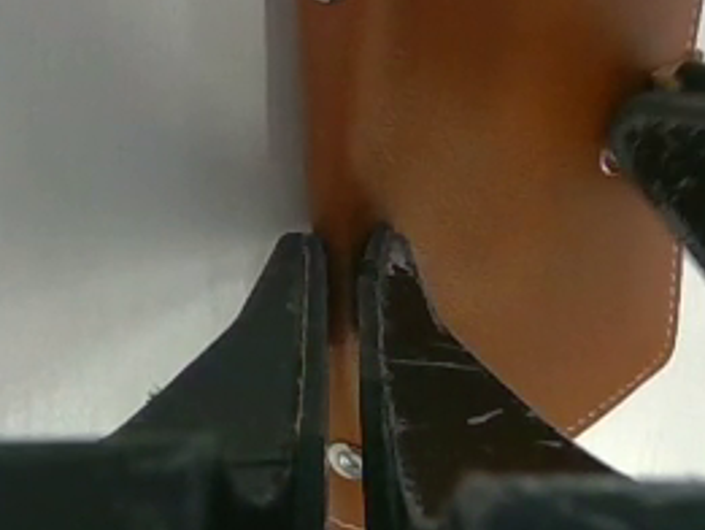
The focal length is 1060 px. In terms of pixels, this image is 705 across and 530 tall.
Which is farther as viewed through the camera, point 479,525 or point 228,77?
point 228,77

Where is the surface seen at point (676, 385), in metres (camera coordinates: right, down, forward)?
(0.072, 0.026, 0.240)

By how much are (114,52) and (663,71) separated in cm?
8.7

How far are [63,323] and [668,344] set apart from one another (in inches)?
4.53

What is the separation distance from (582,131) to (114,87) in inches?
2.80

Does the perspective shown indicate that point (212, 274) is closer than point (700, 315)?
Yes

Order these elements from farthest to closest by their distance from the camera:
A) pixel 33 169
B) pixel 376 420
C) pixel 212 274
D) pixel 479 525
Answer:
pixel 212 274 > pixel 33 169 > pixel 376 420 > pixel 479 525

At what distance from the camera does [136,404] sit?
0.151 metres

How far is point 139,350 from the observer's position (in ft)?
0.483

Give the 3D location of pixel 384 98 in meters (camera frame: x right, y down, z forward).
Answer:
(0.004, -0.022, 0.135)

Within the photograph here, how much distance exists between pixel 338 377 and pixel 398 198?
0.171ft

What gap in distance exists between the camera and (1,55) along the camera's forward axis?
0.118 meters

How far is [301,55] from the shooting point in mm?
135

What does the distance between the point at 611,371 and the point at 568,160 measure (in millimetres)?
49

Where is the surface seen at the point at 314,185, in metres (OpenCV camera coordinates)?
(-0.005, -0.011, 0.143)

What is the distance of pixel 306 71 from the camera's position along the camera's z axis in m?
0.135

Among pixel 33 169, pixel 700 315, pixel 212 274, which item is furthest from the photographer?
pixel 700 315

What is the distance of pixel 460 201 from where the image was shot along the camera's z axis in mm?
150

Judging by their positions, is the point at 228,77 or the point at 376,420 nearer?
the point at 376,420

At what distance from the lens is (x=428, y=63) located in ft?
0.448

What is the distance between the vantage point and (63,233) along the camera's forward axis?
0.133 meters

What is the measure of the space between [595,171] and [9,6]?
9.2 centimetres

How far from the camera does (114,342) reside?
144 mm
